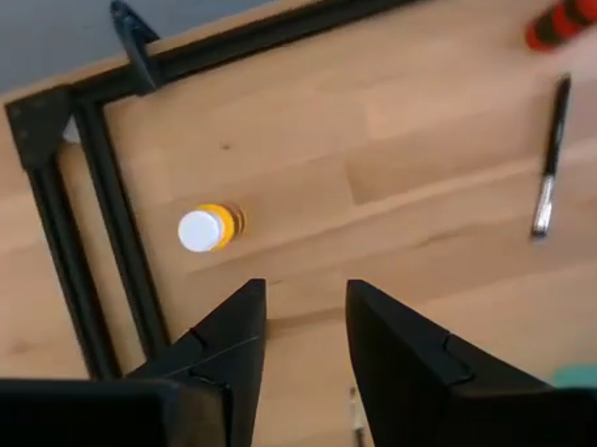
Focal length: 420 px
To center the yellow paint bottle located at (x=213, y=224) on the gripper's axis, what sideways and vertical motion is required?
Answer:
Left 4.4 cm / down 3.8 cm.
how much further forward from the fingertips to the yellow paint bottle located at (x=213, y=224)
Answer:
16.0 cm.
